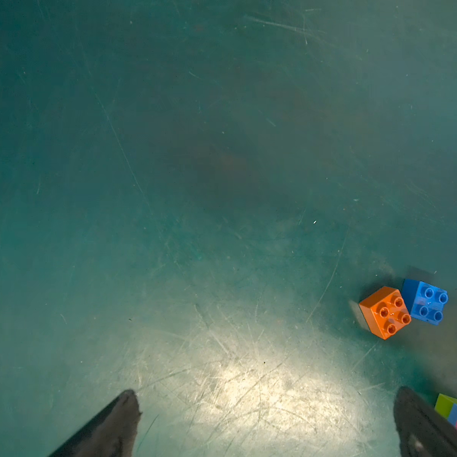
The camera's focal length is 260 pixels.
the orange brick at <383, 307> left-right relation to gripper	right
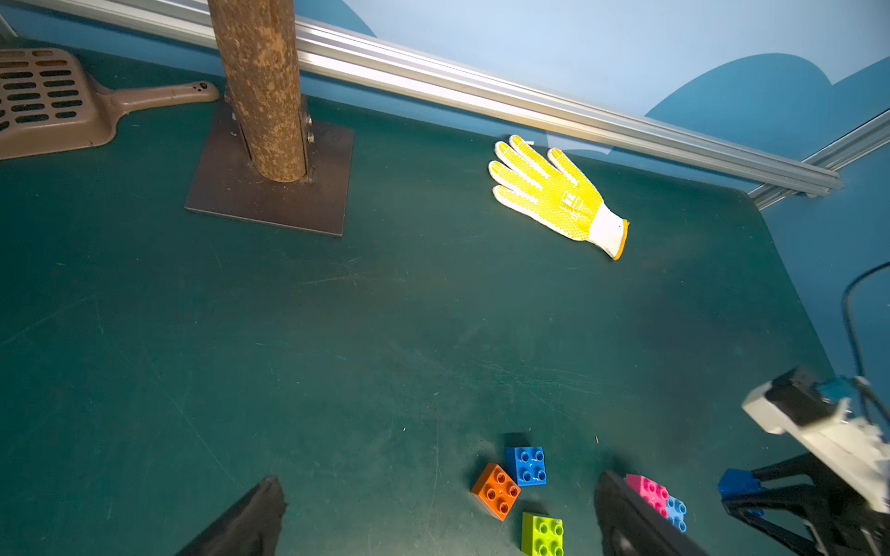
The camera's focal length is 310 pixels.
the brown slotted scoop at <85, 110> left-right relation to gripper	left
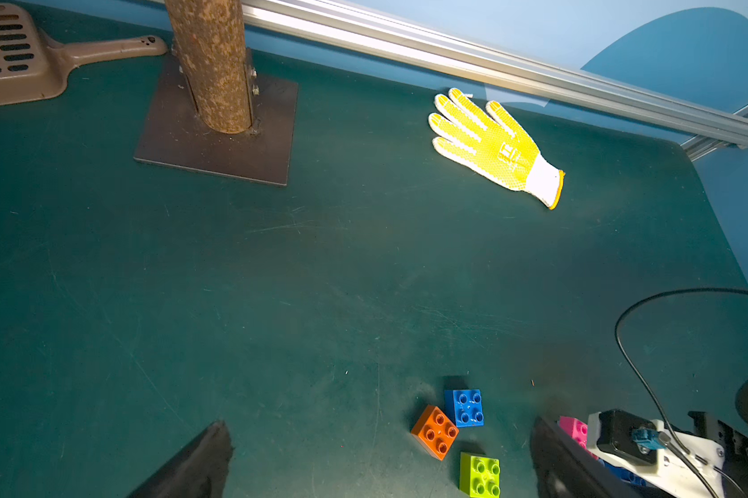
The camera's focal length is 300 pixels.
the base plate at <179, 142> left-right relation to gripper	left
